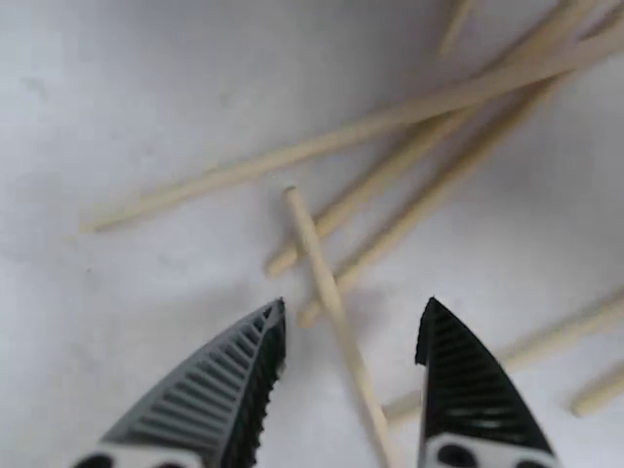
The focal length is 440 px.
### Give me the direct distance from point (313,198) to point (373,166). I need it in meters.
approx 0.020 m

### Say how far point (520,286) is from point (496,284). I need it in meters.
About 0.007 m, straight-line.

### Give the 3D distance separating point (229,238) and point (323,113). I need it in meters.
Roughly 0.049 m.

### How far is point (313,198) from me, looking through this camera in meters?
Roughly 0.134 m from the viewpoint.

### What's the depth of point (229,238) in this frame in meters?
0.140 m from the camera.

